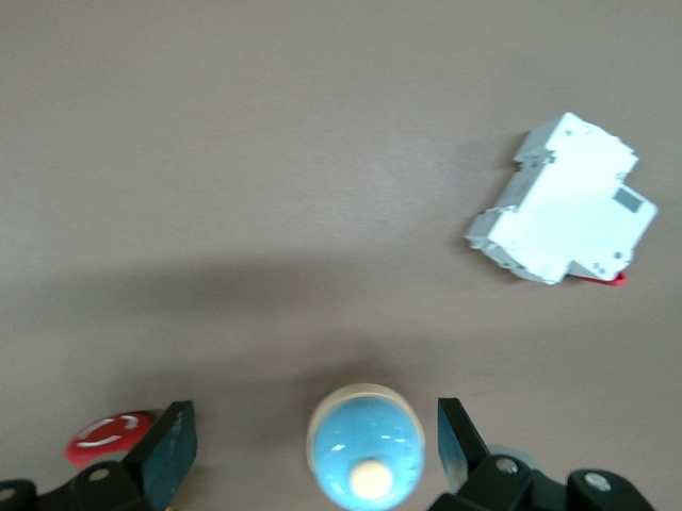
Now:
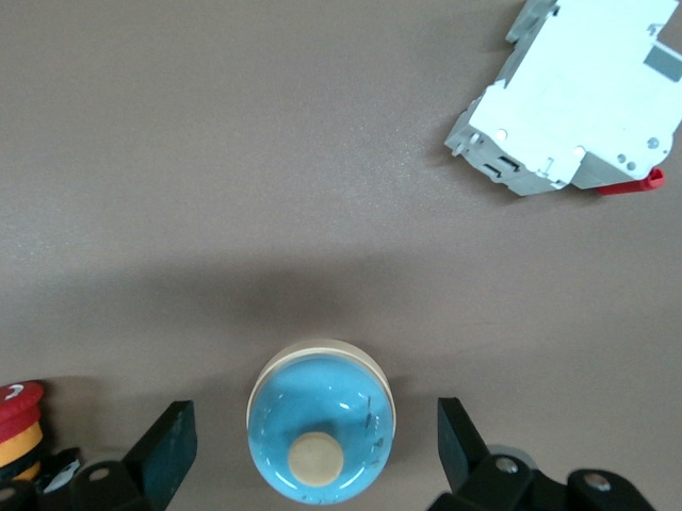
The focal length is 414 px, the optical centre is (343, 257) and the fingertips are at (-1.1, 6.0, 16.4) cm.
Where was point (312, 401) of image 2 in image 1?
[364, 435]
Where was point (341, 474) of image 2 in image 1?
[388, 490]
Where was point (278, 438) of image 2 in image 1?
[338, 462]
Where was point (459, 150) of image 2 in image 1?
[478, 247]
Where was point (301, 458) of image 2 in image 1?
[358, 478]
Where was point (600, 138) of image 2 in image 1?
[581, 250]
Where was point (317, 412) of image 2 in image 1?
[368, 443]
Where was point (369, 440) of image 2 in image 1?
[406, 465]
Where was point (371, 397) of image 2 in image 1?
[406, 431]
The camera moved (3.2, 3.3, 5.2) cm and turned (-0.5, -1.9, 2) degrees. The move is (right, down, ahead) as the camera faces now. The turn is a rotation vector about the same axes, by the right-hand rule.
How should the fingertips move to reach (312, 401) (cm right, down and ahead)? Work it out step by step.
Same point in image 1: (364, 435)
Lens distortion: small
Without the rotation = (364, 435) rotated by (0.5, 1.9, -2) degrees = (384, 430)
Disparity in x = 384 - 312 = 72 px
Pixels from centre = 384 - 343 = 41 px
Depth = (focal length × move right - pixels from centre × move ahead) / disparity = (414 × 3.2 - 41 × 5.2) / 72 = (1324.8 - 213.2) / 72 = 1111.6 / 72 = 15.4 cm
Right of the camera = (x - centre x) × depth / focal length = (312 - 343) × 15.4 / 414 = -1.2 cm
Down from the camera = (y - centre y) × depth / focal length = (401 - 257) × 15.4 / 414 = 5.4 cm
From the fingertips = (right, down, depth) - fingertips = (-1.2, 5.4, 15.4) - (-1.1, 6.0, 16.4) = (-0.1, -0.6, -1.0) cm
Is that point where the fingertips would close? yes
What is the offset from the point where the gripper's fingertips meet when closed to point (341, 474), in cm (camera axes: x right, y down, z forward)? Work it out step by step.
Same point in image 1: (388, 490)
Lens distortion: small
Without the rotation = (388, 490) rotated by (0.5, 1.9, -2) degrees = (410, 484)
Disparity in x = 410 - 341 = 69 px
Pixels from centre = 410 - 343 = 67 px
Depth = (focal length × move right - pixels from centre × move ahead) / disparity = (414 × 3.2 - 67 × 5.2) / 69 = (1324.8 - 348.4) / 69 = 976.4 / 69 = 14.2 cm
Right of the camera = (x - centre x) × depth / focal length = (341 - 343) × 14.2 / 414 = -0.1 cm
Down from the camera = (y - centre y) × depth / focal length = (474 - 257) × 14.2 / 414 = 7.4 cm
From the fingertips = (right, down, depth) - fingertips = (-0.1, 7.4, 14.2) - (-1.1, 6.0, 16.4) = (1.0, 1.4, -2.2) cm
Is that point where the fingertips would close? maybe
